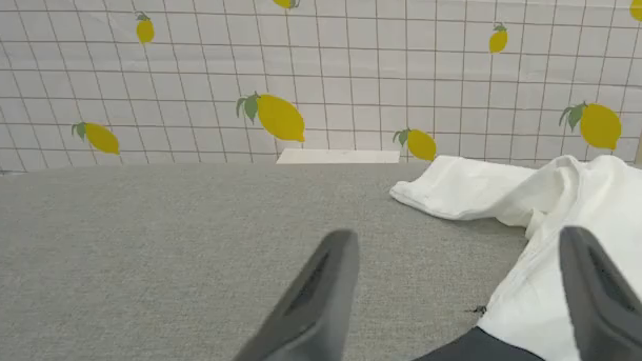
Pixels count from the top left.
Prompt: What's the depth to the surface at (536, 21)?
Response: That's 827 mm.

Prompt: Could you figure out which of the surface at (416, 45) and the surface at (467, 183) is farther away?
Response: the surface at (416, 45)

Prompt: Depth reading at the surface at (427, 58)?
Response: I'd say 894 mm.

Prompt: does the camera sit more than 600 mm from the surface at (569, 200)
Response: No

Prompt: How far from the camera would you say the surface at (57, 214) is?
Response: It's roughly 445 mm from the lens.

